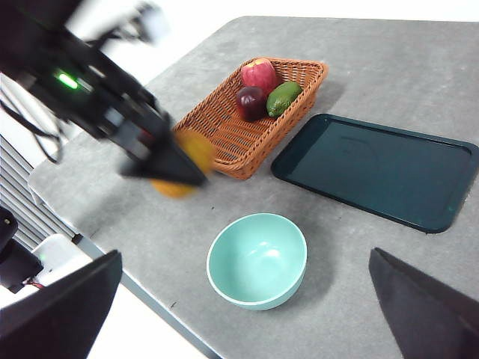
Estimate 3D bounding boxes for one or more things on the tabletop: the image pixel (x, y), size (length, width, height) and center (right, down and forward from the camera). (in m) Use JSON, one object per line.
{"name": "mint green bowl", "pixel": [257, 262], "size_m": [0.118, 0.116, 0.058], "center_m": [0.028, 0.104, 0.409]}

